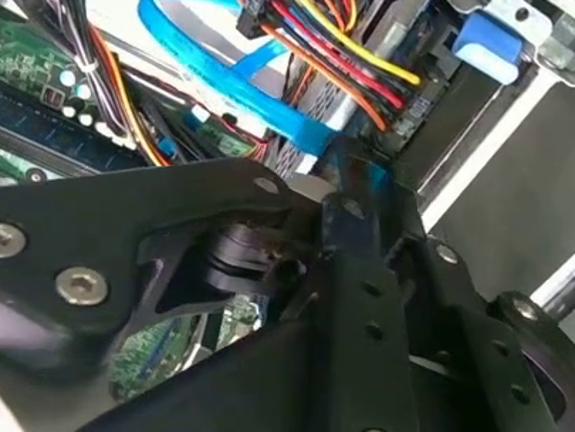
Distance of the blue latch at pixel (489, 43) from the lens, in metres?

0.134

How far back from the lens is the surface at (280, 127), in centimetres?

15.9

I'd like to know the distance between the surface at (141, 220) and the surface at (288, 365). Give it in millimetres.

31

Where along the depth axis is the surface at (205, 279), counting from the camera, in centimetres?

10.6

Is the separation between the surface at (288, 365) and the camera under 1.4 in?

no

